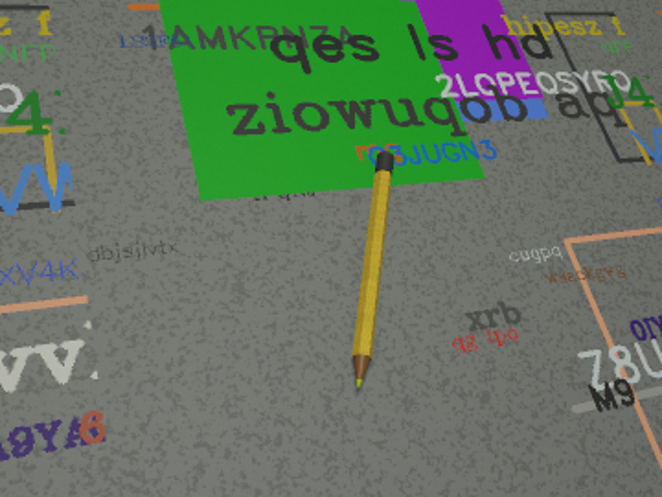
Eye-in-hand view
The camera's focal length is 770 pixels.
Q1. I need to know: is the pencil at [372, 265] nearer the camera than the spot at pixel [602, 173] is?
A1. yes

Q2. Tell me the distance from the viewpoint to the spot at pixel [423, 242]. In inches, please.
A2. 15.0 in

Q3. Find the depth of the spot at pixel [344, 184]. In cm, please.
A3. 38.8 cm

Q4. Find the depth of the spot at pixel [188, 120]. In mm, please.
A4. 385 mm

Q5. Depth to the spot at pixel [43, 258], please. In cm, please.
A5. 33.1 cm

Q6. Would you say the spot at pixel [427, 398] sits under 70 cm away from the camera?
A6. yes

